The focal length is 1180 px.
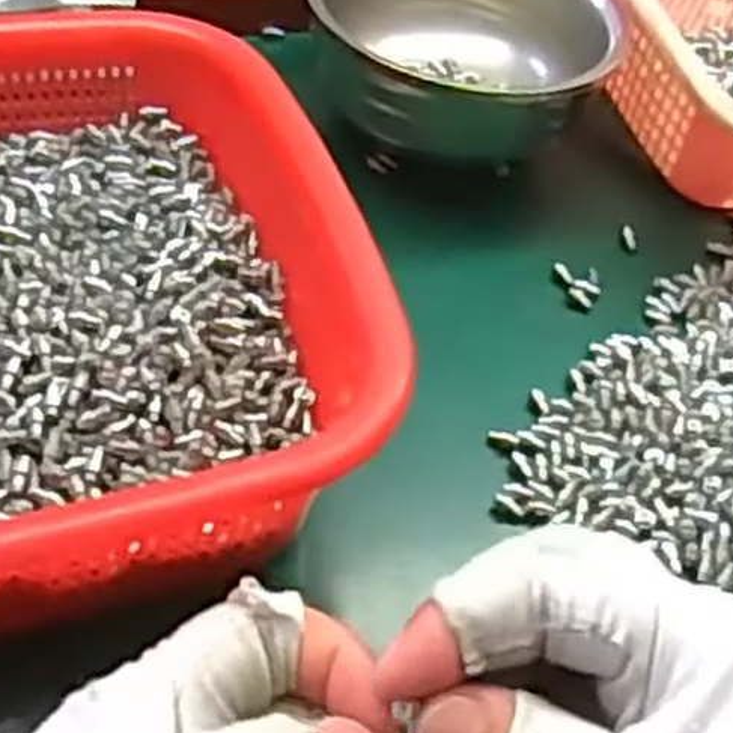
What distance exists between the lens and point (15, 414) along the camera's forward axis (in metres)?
0.306

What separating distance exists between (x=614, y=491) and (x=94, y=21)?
0.230 meters

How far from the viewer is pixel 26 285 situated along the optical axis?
1.111 feet

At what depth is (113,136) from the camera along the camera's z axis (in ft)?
1.317

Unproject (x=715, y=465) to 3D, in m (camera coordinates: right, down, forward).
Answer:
(0.110, 0.031, 0.384)

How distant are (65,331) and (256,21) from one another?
0.249 m

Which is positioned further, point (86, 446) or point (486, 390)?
point (486, 390)

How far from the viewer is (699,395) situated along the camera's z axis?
1.311 ft

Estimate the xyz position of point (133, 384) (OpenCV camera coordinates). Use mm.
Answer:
(-64, 5, 322)

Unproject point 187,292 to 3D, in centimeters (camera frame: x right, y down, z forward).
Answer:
(-5.3, -2.2, 34.7)

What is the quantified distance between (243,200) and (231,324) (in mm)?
61

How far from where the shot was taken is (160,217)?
0.367m

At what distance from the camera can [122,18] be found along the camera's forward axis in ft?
1.272

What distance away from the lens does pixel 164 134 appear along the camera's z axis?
40.5 centimetres

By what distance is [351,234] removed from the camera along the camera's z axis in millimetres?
337

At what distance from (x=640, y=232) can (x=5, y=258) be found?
0.251 metres

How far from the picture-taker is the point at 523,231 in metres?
0.464

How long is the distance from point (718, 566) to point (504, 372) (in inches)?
3.65

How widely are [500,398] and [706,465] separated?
68mm
